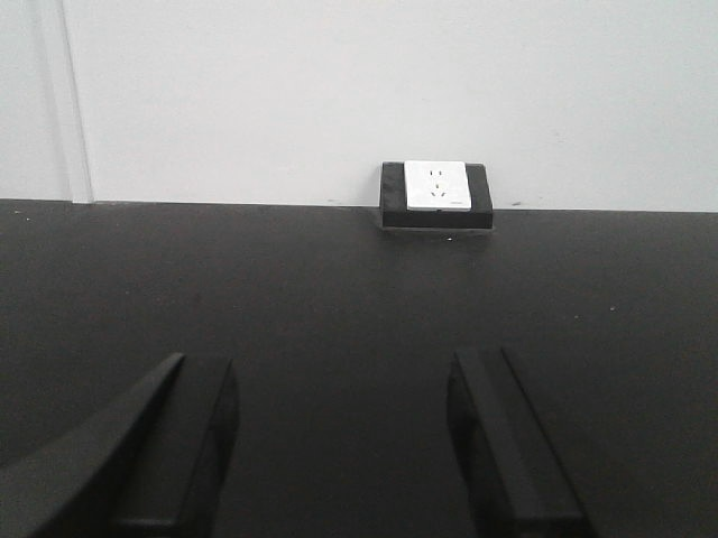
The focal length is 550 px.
Input: i need the depth for the pale wall at (338, 91)
a. 742 mm b. 2789 mm c. 1439 mm d. 5406 mm
Output: a.
Input: please estimate depth for the white socket plate at (436, 194)
a. 736 mm b. 1602 mm
Output: a.
Input: How much further from the lens than pixel (512, 390) is pixel (71, 87)?
a. 1263 mm b. 633 mm c. 318 mm
Output: b.
